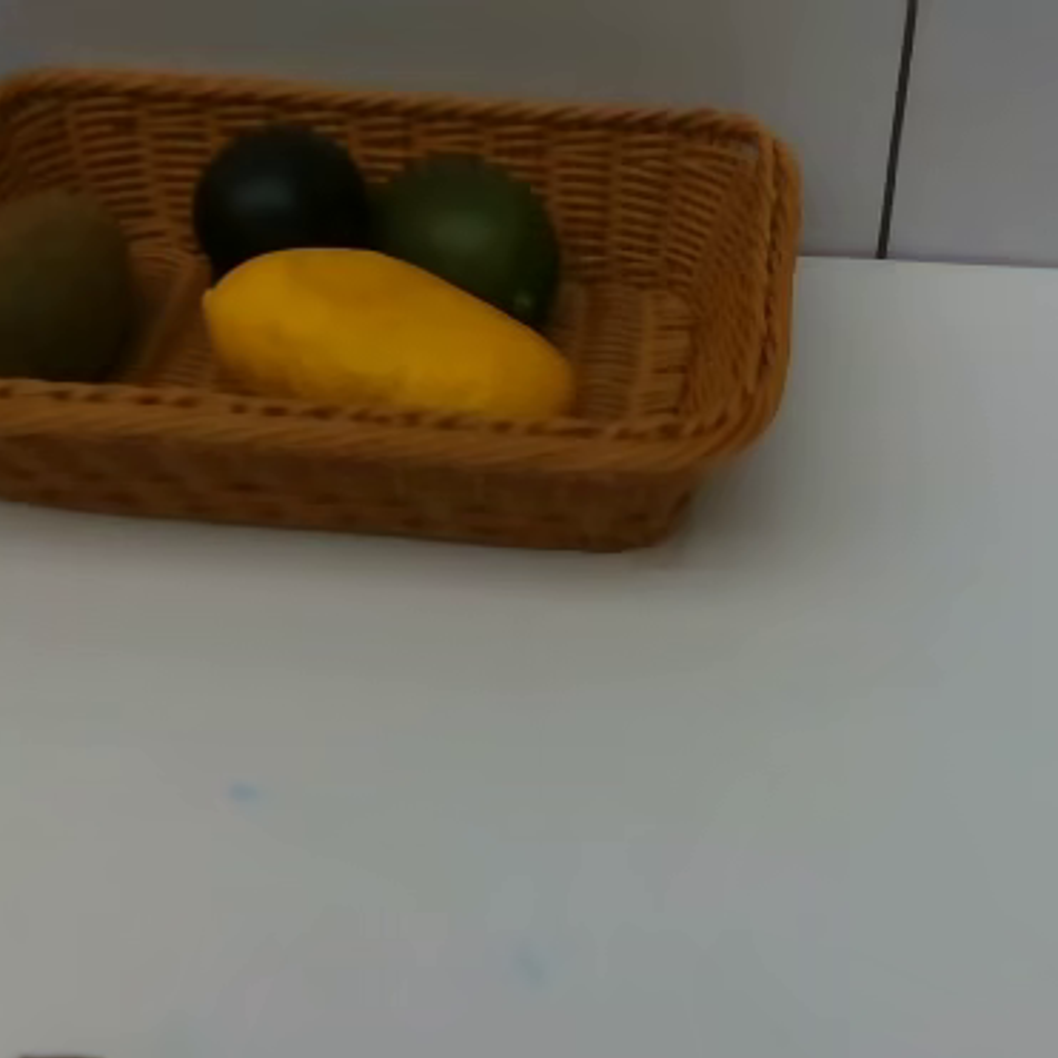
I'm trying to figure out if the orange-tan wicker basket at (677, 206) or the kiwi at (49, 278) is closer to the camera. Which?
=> kiwi
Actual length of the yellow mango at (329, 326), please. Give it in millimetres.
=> 110
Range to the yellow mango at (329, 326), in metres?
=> 0.538
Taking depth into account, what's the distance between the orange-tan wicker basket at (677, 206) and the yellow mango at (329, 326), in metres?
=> 0.167
